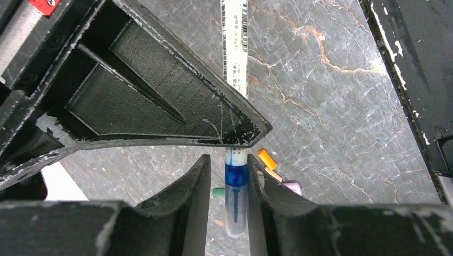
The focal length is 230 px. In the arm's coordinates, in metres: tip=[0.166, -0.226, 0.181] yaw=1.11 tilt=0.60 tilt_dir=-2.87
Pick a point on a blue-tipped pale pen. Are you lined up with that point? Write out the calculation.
Blue-tipped pale pen: at (235, 48)
Where the gripper would land if lowered vertically: (284, 89)
Error right in the image ≈ 0.012 m (as if seen from straight overhead; perspective puts the point's pixel left of the landing spot)
Error up in the image ≈ 0.070 m
Image right, in the arm's axes = (cos(yaw), sin(yaw)) = (cos(1.11), sin(1.11)) = (0.445, 0.896)
Image up, in the arm's axes = (-sin(yaw), cos(yaw)) = (-0.896, 0.445)
Move = error right · image right + error up · image up = 0.012 · (0.445, 0.896) + 0.070 · (-0.896, 0.445) = (-0.057, 0.042) m
New position = tip + move = (0.166, -0.226) + (-0.057, 0.042) = (0.109, -0.184) m
Distance to move = √((-0.057)² + 0.042²) = 0.071 m
Lined up (within 0.02 m)? 0.071 ≥ 0.02, so no
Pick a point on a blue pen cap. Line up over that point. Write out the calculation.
Blue pen cap: at (236, 173)
Where the gripper would land if lowered vertically: (284, 89)
Error right in the image ≈ 0.016 m (as if seen from straight overhead; perspective puts the point's pixel left of the landing spot)
Error up in the image ≈ 0.007 m (as if seen from straight overhead; perspective puts the point's pixel below the landing spot)
Image right, in the arm's axes = (cos(yaw), sin(yaw)) = (cos(1.11), sin(1.11)) = (0.445, 0.896)
Image up, in the arm's axes = (-sin(yaw), cos(yaw)) = (-0.896, 0.445)
Move = error right · image right + error up · image up = 0.016 · (0.445, 0.896) + 0.007 · (-0.896, 0.445) = (0.001, 0.017) m
New position = tip + move = (0.166, -0.226) + (0.001, 0.017) = (0.167, -0.209) m
Distance to move = √(0.001² + 0.017²) = 0.017 m
Lined up to begin with (within 0.02 m)? 0.017 < 0.02, so yes
